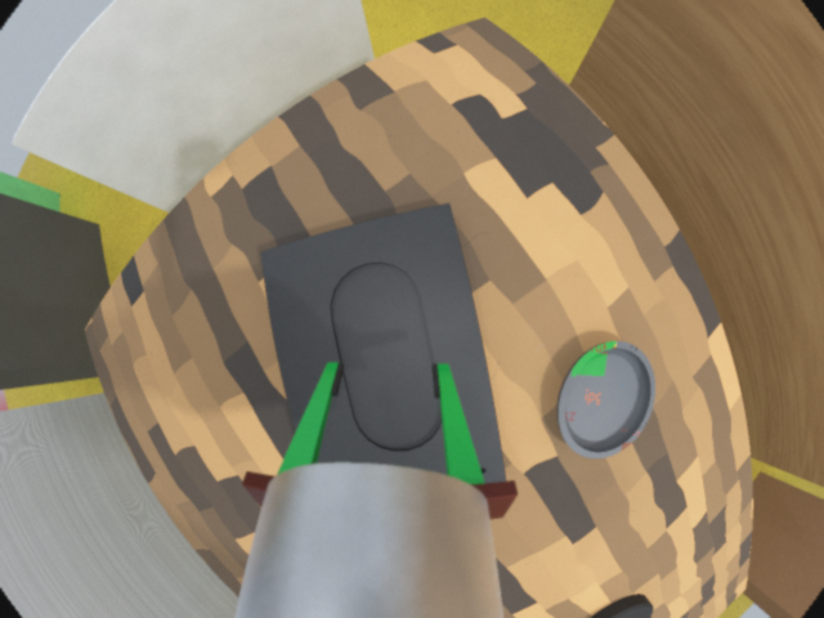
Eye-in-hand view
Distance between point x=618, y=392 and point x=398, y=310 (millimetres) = 155
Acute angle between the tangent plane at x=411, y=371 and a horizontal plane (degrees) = 0
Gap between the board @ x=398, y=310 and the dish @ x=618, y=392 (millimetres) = 37
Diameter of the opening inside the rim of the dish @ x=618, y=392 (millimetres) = 68
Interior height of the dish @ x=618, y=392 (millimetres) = 9
